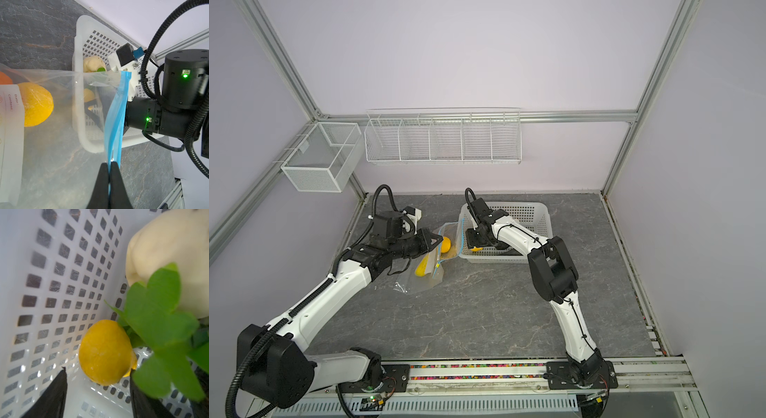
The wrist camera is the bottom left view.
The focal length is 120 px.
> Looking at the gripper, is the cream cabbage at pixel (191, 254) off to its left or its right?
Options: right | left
right
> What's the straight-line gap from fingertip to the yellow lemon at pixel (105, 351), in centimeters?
2.3 centimeters
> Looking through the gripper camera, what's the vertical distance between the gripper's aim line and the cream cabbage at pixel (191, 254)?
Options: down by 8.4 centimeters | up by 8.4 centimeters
up by 8.4 centimeters
